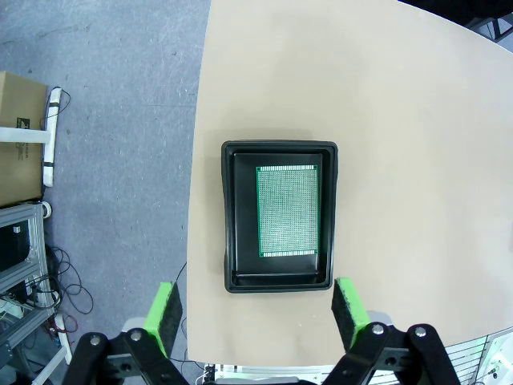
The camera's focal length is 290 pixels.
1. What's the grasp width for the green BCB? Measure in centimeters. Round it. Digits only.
8
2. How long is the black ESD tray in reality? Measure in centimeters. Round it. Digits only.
19
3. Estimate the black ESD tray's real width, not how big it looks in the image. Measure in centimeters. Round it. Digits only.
13
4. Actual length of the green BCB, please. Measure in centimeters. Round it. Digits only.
12
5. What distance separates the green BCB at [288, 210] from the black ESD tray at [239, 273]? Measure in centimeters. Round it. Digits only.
11
